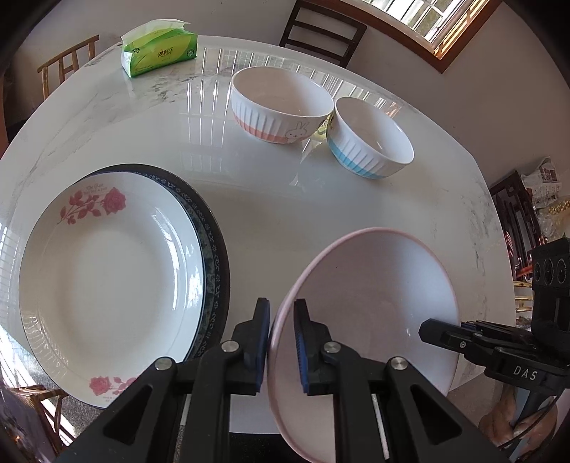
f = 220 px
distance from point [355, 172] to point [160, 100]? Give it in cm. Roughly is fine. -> 28 cm.
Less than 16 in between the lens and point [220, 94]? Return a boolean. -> True
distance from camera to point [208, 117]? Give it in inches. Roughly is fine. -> 9 in.
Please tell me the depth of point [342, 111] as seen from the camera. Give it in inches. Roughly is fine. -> 9 in.
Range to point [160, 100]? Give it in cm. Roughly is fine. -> 22 cm.
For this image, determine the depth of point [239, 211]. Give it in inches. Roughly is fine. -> 8 in.
